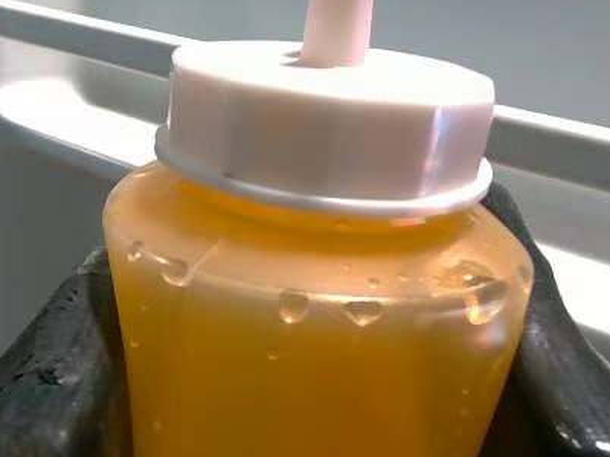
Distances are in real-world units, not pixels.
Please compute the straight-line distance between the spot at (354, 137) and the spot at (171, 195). The straight-line distance between the spot at (354, 137) and the spot at (171, 195) is 2.1 cm.
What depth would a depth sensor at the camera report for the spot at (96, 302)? The range from the camera to the spot at (96, 302) is 6.6 cm.
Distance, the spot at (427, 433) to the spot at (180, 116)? The distance from the spot at (427, 433) to the spot at (180, 116) is 4.1 cm.
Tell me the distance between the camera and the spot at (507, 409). From the lens, the spot at (507, 409) is about 6.4 cm away.
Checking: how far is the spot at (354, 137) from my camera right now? The camera sees the spot at (354, 137) at a depth of 5.7 cm.
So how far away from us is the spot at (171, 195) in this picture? The distance between the lens and the spot at (171, 195) is 6.5 cm.
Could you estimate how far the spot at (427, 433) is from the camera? Along the camera's viewing axis, the spot at (427, 433) is 6.2 cm out.
